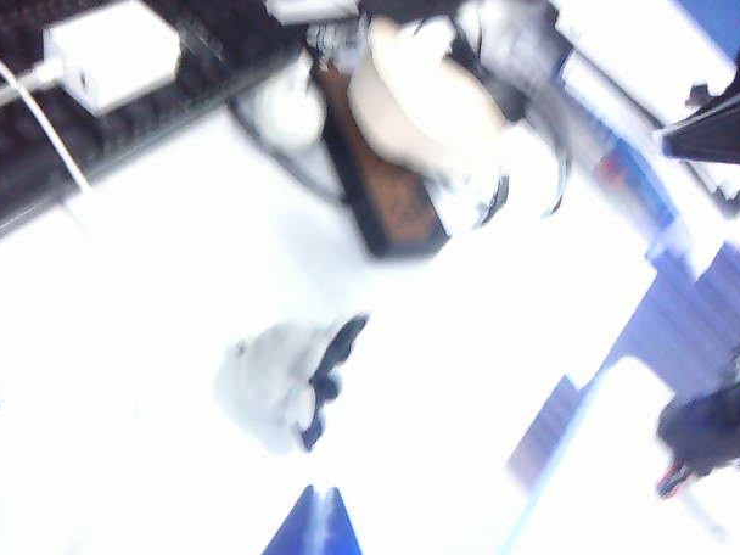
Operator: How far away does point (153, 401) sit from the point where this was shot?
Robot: 325 millimeters
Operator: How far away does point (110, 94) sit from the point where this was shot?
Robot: 352 millimeters
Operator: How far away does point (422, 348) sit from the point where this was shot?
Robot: 436 millimeters
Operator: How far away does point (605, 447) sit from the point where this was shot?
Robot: 472 millimeters
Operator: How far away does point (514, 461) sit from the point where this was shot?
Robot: 424 millimeters
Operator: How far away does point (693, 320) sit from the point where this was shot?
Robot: 636 millimeters
